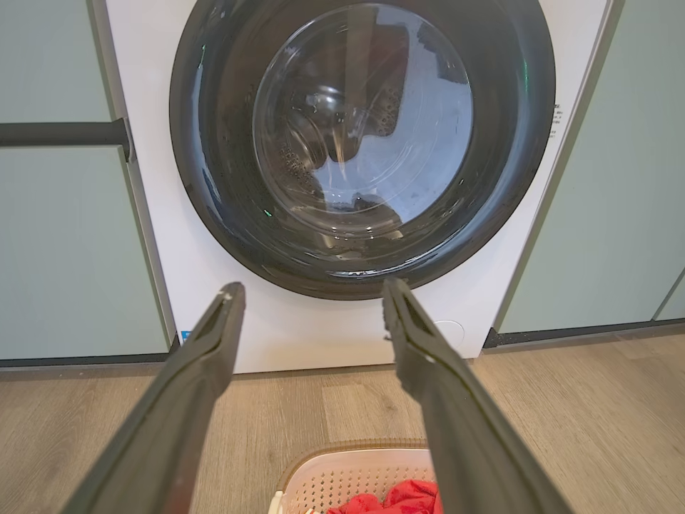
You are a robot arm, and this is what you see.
So how far away from us is the point at column 651, row 400 in this picture? Answer in inches.
Relative to the camera, the point at column 651, row 400 sits at a depth of 29.2 inches.
Depth estimate for the point at column 519, row 452, please. Answer in inches.
Along the camera's viewing axis, the point at column 519, row 452 is 2.2 inches out.
Please give distance of the point at column 220, row 167 from the point at column 651, row 400. Answer in inches.
Measured in 3D, the distance from the point at column 220, row 167 to the point at column 651, row 400 is 37.5 inches.
